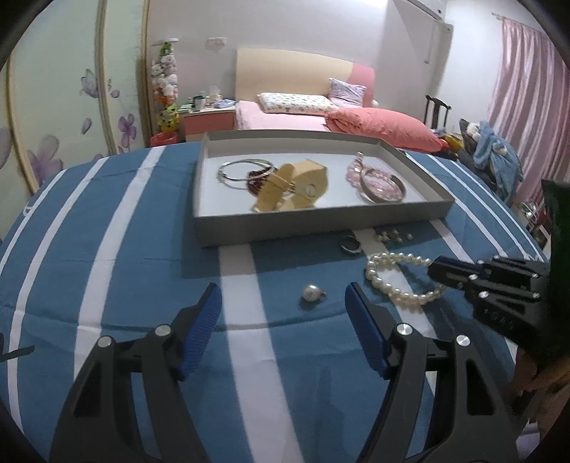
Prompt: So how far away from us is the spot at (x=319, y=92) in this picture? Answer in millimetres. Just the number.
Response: 1865

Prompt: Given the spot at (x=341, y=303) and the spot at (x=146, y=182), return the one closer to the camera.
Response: spot at (x=341, y=303)

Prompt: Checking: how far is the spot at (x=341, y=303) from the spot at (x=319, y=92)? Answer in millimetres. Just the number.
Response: 2270

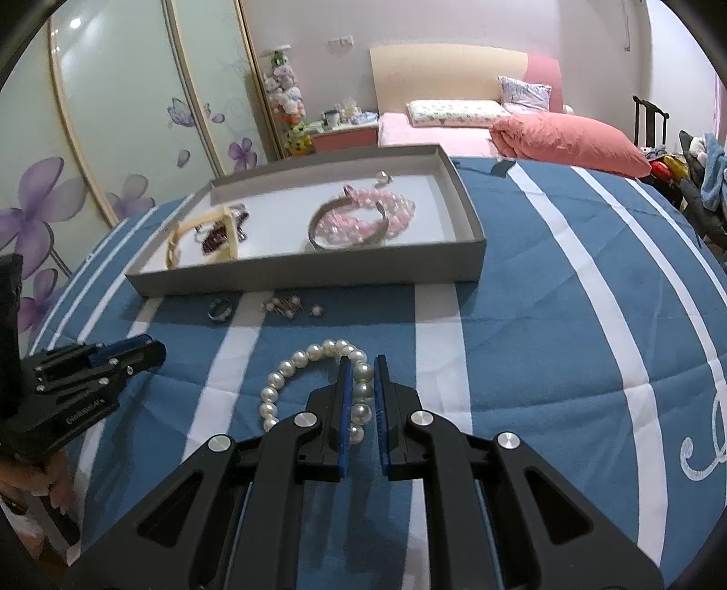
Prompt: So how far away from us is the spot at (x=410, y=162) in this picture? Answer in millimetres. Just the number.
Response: 307

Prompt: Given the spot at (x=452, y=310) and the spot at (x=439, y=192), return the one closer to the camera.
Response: spot at (x=452, y=310)

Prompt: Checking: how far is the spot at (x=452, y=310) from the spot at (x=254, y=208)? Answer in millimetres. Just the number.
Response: 262

